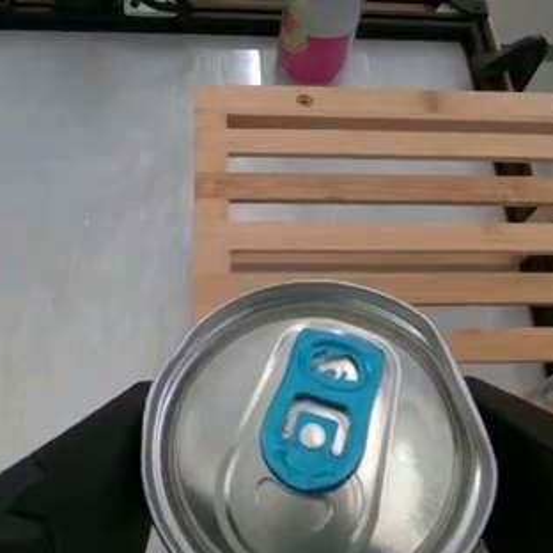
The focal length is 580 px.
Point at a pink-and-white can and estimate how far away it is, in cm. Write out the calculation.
Position in the image: (307, 29)
Edge pixels: (279, 41), (351, 41)
Span in the image = 351 - 279 = 72 px
True span ≈ 6.2 cm
Distance = focal length · true span / span in the image = 580 · 6.2 / 72 = 49.9 cm
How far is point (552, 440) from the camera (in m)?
0.080
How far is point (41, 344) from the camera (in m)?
0.418
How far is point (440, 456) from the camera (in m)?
0.088
